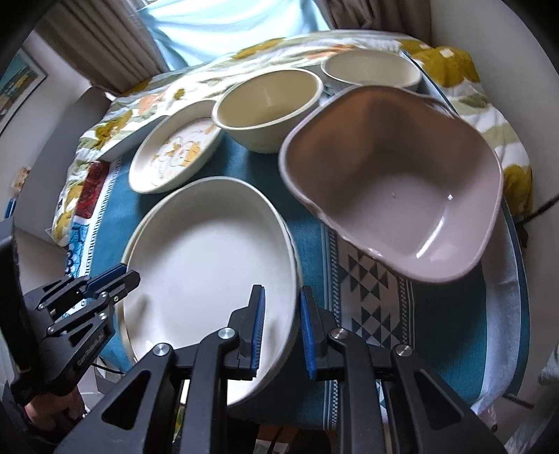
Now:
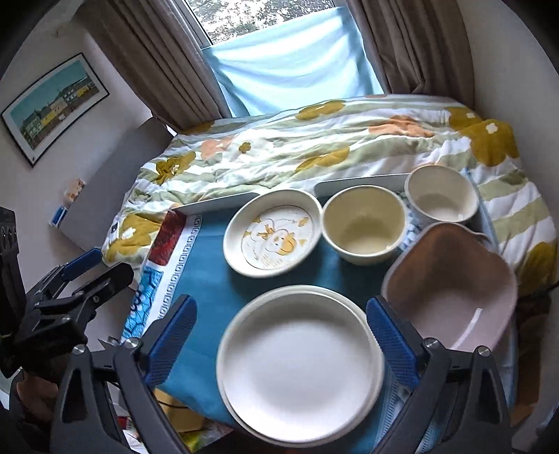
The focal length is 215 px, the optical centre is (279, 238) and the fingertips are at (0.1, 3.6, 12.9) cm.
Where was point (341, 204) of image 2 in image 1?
[243, 95]
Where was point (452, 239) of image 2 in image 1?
[391, 105]
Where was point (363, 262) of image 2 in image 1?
[269, 145]
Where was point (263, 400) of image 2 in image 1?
[166, 331]
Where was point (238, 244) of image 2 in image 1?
[146, 169]
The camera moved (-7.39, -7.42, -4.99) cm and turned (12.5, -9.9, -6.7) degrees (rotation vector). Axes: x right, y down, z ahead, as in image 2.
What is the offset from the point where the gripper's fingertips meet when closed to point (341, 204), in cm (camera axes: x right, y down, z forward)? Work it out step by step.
Same point in image 1: (243, 95)
Lens distortion: too large to triangulate
Depth ~ 29.5 cm
Right of the camera ~ 8.8 cm
Down from the camera ~ -4.9 cm
From the fingertips = (right, down, depth) - fingertips = (8.8, -4.9, 29.5) - (0.1, 3.6, 12.9) = (8.7, -8.5, 16.6) cm
Is that point where the fingertips would close? no
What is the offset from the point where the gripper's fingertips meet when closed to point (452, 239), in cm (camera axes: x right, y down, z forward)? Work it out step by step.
Same point in image 1: (391, 105)
Lens distortion: too large to triangulate
Depth ~ 19.8 cm
Right of the camera ~ 21.0 cm
Down from the camera ~ 0.1 cm
From the fingertips = (right, down, depth) - fingertips = (21.0, 0.1, 19.8) - (0.1, 3.6, 12.9) = (20.9, -3.5, 6.9) cm
Is that point where the fingertips would close? no
